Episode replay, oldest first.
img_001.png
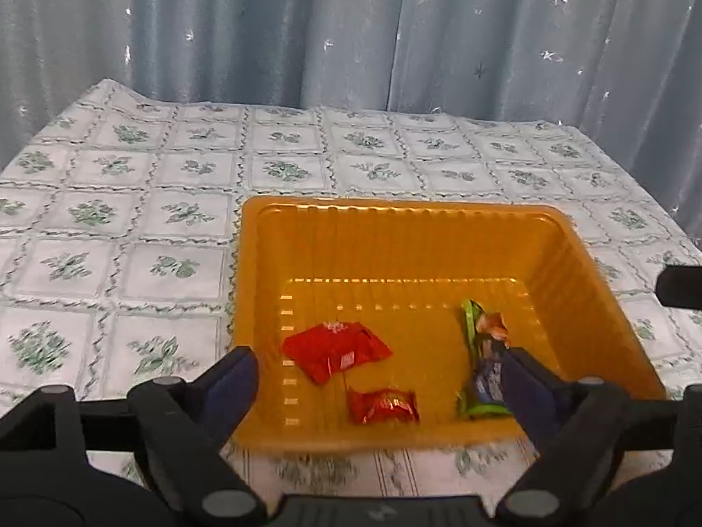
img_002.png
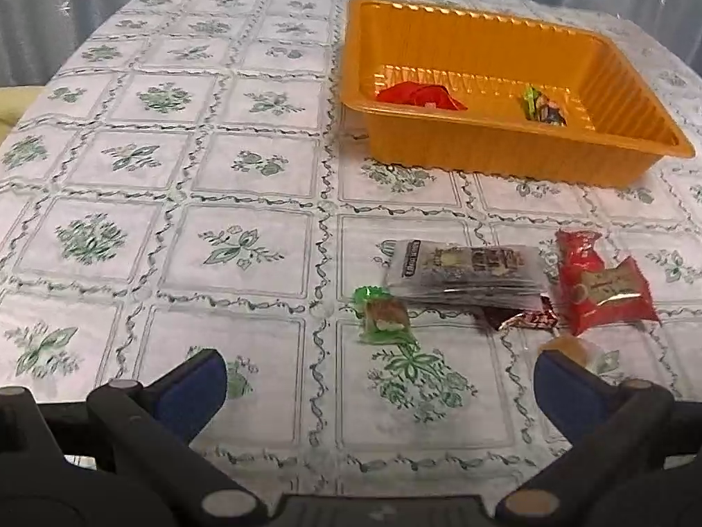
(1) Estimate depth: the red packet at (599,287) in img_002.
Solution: Approx. 27.7 cm.
